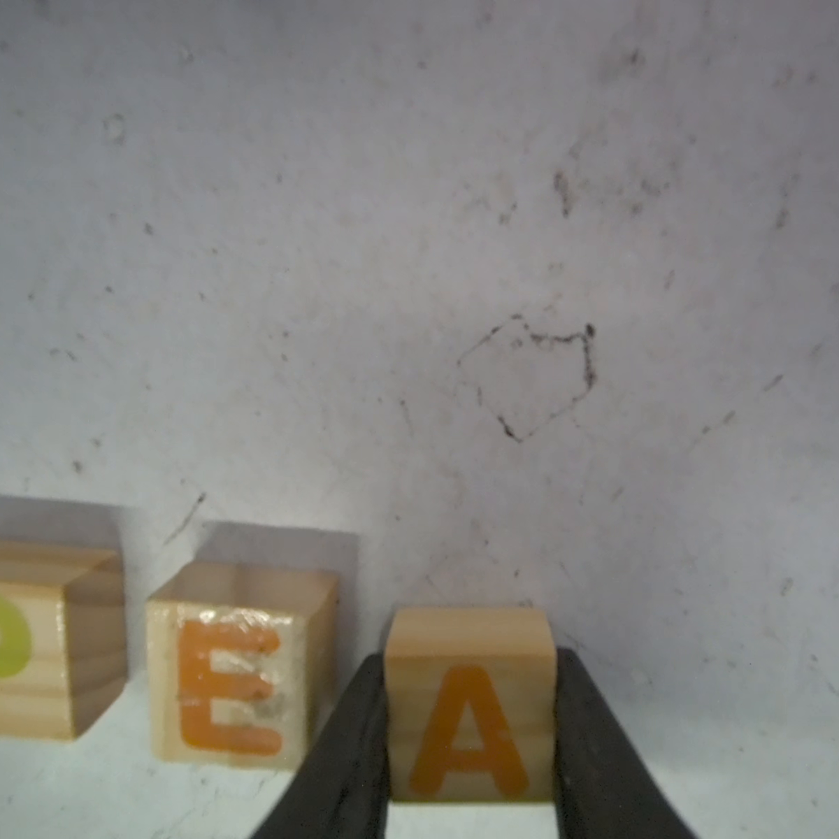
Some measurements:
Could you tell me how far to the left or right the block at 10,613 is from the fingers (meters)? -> About 0.08 m to the left, I think.
